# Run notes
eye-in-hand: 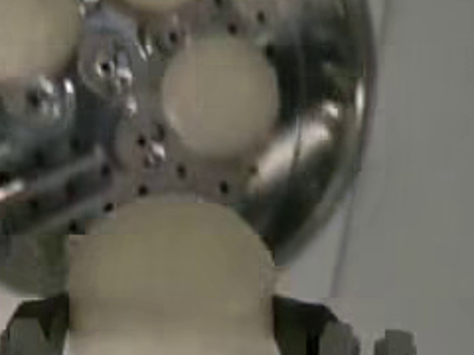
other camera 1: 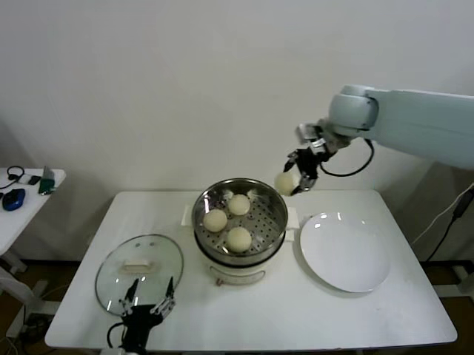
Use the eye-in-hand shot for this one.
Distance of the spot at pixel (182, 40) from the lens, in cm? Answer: 40.9cm
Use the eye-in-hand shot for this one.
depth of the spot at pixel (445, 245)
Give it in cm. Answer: 66.3cm
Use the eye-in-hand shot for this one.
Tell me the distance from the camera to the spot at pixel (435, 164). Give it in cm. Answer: 67.2cm
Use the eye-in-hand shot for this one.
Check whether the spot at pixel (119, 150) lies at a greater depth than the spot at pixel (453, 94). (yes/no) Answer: no
